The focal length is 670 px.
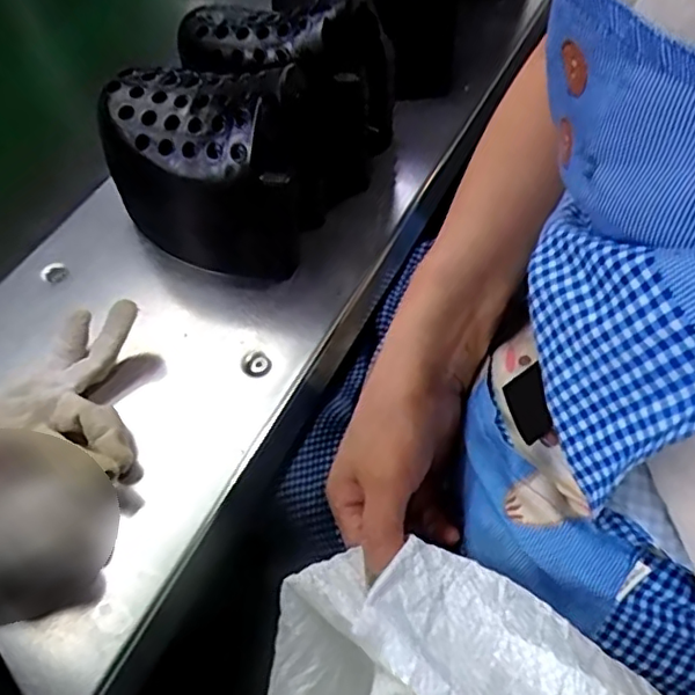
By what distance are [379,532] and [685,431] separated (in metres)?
0.173

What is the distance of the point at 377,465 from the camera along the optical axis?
0.329 metres

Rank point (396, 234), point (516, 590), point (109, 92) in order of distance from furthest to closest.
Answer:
point (396, 234), point (109, 92), point (516, 590)

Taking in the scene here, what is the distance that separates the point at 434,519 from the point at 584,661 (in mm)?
129

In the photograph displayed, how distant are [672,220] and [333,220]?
1.075ft

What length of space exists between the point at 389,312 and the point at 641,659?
0.312 meters

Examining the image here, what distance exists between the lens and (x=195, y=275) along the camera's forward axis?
472 millimetres

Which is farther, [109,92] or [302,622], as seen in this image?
[109,92]

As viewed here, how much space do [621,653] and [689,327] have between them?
0.190m

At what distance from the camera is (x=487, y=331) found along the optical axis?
0.363 meters

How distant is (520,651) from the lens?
257mm

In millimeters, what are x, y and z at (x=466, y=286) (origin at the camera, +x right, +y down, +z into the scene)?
(64, -33, 357)

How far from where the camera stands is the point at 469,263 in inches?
14.11

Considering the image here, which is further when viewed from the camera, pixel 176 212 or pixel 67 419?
pixel 176 212

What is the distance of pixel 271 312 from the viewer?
1.456 ft

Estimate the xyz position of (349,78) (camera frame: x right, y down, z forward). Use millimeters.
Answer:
(1, -173, 427)

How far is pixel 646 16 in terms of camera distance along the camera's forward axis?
0.170 metres

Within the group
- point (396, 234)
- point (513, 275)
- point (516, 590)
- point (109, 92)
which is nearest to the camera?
point (516, 590)

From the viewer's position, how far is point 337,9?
40.3 cm

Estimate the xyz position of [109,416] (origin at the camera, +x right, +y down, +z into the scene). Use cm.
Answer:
(-13.7, 4.0, 38.4)

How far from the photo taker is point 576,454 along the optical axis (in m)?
0.237

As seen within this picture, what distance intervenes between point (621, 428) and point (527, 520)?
10.9cm

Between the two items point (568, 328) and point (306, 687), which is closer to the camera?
point (568, 328)
